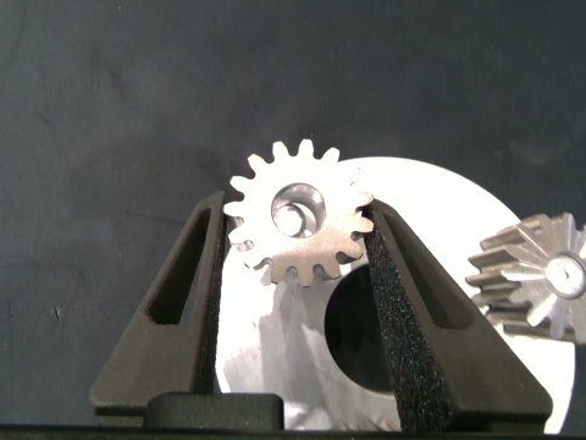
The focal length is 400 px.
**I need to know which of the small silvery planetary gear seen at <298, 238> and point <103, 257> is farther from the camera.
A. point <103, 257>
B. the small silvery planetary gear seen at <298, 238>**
A

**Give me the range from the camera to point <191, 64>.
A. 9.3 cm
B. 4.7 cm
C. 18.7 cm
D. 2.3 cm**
C

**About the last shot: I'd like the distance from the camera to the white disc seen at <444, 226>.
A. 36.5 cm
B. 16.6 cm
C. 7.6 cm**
B

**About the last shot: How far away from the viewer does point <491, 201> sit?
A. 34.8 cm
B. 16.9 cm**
B

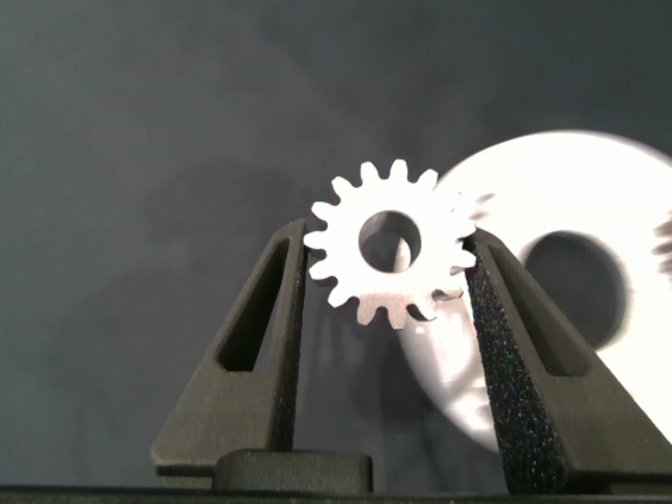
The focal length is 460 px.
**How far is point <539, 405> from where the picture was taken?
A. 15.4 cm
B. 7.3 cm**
B

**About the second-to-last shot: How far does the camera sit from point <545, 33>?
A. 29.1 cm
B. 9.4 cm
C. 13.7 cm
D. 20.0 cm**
D

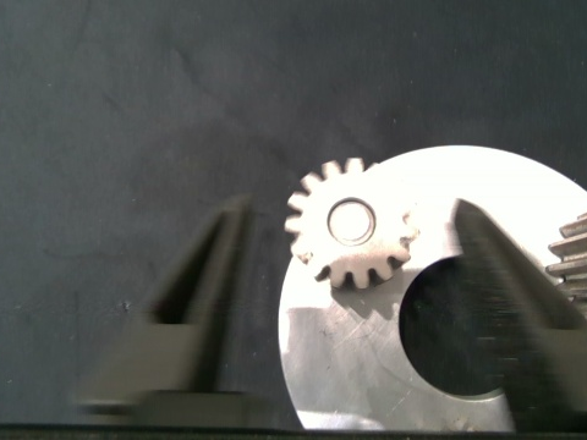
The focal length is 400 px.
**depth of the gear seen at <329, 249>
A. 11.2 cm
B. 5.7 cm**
A

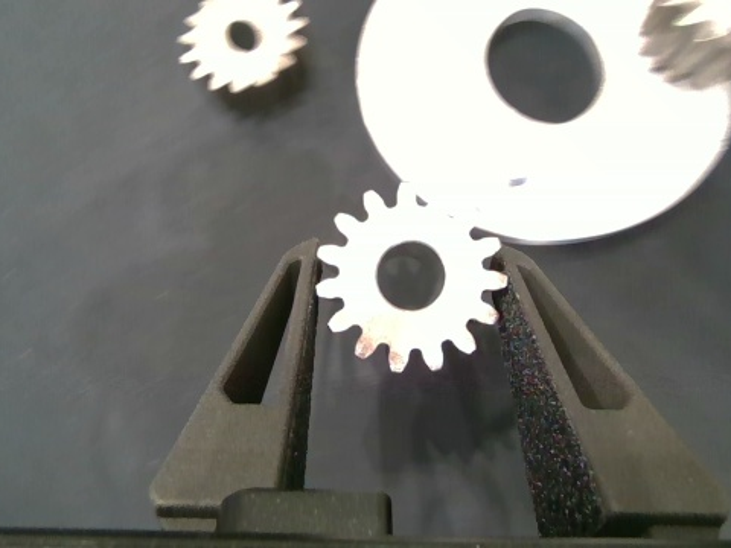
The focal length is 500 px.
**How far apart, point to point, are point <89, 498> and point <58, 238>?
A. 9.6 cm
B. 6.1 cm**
A

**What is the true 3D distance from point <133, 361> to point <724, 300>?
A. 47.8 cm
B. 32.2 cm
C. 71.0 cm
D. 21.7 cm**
D

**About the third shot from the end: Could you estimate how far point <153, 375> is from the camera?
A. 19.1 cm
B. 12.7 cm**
A

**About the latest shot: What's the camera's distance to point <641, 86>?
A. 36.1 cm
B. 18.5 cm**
B

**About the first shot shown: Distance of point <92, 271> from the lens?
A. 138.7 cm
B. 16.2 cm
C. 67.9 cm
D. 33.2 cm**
B

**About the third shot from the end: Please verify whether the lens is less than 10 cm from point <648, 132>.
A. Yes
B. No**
B

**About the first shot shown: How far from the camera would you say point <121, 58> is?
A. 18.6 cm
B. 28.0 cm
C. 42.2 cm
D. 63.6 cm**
A

